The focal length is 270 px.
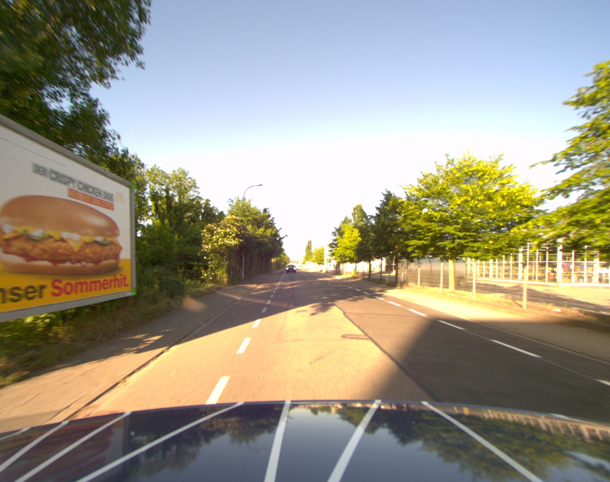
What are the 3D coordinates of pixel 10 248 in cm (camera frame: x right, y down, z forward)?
(-418, 10, 353)

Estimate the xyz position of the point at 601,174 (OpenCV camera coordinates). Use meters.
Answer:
(7.73, -1.68, 7.69)

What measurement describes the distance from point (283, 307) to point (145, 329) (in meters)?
4.72

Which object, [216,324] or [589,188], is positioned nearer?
[216,324]

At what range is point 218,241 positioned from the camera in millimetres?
17612

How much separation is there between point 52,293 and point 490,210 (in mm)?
14458

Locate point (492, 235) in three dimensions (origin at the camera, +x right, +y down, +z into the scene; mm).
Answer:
(8375, -181, 12547)

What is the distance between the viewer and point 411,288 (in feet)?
60.9

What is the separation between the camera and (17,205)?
3.72 m

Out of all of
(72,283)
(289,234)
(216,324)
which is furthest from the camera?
(289,234)

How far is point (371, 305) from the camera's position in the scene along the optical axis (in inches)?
429

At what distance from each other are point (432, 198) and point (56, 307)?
14.4 metres

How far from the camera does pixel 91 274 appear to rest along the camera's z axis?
16.8 ft

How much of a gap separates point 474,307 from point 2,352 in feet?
46.0

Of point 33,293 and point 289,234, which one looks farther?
point 289,234

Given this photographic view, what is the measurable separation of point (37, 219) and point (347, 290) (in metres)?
15.4

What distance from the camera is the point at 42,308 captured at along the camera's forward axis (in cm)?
397

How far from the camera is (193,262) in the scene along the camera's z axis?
2359cm

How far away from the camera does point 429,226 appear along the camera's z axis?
13.2m

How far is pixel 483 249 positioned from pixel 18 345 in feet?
50.7

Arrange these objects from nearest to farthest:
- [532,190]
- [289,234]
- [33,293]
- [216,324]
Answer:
[33,293] < [216,324] < [532,190] < [289,234]

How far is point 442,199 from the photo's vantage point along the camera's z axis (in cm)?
1313

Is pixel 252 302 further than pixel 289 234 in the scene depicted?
No
